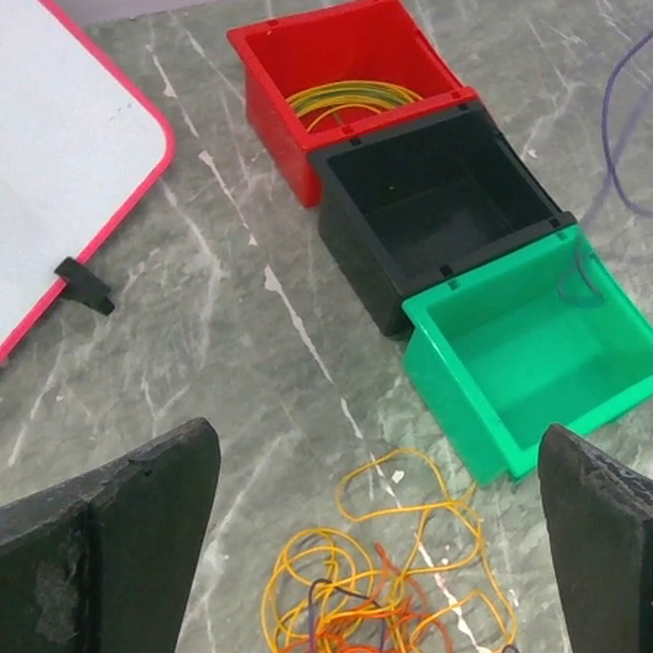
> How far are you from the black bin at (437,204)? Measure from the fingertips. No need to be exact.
Roughly 385 millimeters
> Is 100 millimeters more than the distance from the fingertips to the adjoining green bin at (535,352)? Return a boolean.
False
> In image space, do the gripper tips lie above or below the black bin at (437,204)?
Below
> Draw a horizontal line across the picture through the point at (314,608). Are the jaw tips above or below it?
Above
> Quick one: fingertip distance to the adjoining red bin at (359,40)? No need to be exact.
Roughly 443 millimeters
